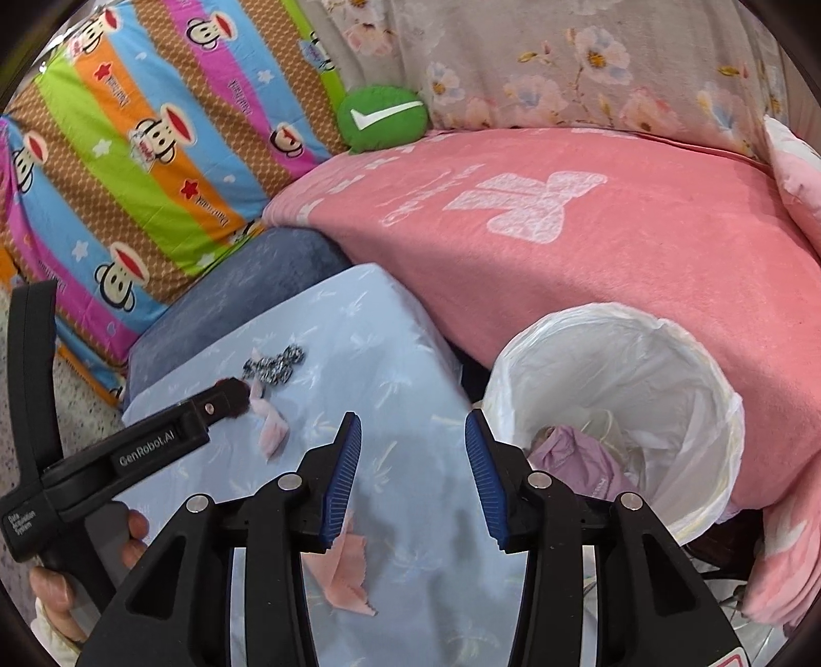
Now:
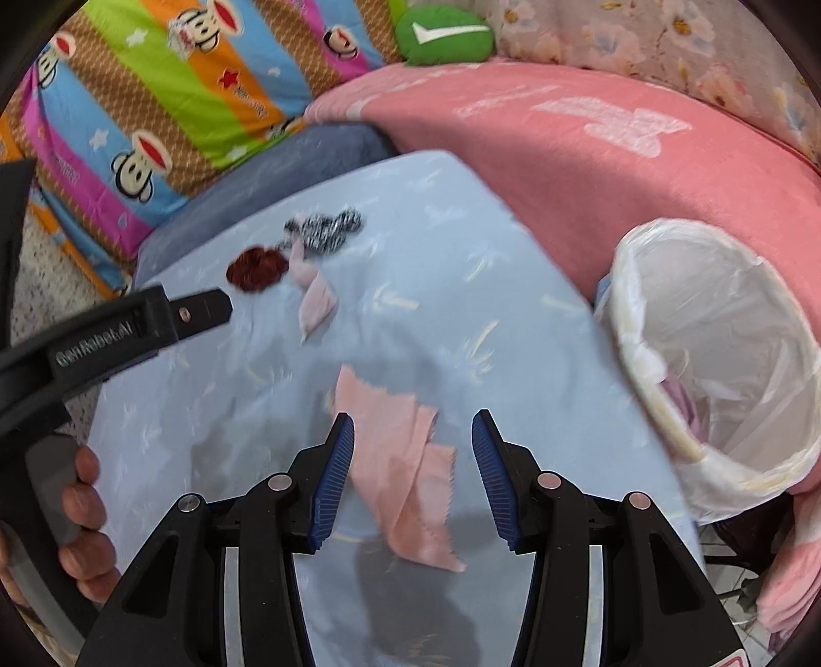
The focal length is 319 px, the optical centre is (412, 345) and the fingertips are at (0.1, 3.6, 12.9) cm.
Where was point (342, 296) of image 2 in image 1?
[291, 424]
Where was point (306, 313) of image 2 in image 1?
[264, 443]
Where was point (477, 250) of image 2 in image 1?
[387, 378]
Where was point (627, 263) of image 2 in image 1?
[500, 376]
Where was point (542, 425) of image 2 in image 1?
[426, 523]
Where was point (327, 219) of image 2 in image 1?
[274, 361]
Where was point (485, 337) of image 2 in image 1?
[387, 455]
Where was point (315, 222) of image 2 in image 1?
[265, 364]
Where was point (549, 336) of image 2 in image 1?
[434, 451]
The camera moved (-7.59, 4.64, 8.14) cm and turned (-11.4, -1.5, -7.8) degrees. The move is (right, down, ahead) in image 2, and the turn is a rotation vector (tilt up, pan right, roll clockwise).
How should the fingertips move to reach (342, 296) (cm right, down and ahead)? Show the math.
Same point in image 1: (291, 424)
Lens distortion: too large to triangulate
Depth ≈ 27.5 cm
Right of the camera ≈ -6.2 cm
Down from the camera ≈ -4.3 cm
From the fingertips = (right, down, depth) - fingertips = (-6.2, -4.3, 27.5) - (0.1, 3.6, 12.9) = (-6.3, -7.9, 14.6) cm
If I closed now, would that point be between the fingertips? no
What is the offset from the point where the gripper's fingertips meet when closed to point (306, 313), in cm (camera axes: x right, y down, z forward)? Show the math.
Same point in image 1: (264, 443)
Lens distortion: too large to triangulate
Depth ≈ 23.2 cm
Right of the camera ≈ -8.1 cm
Down from the camera ≈ -2.4 cm
From the fingertips = (right, down, depth) - fingertips = (-8.1, -2.4, 23.2) - (0.1, 3.6, 12.9) = (-8.2, -6.0, 10.3) cm
If I closed now, would that point be between the fingertips? no
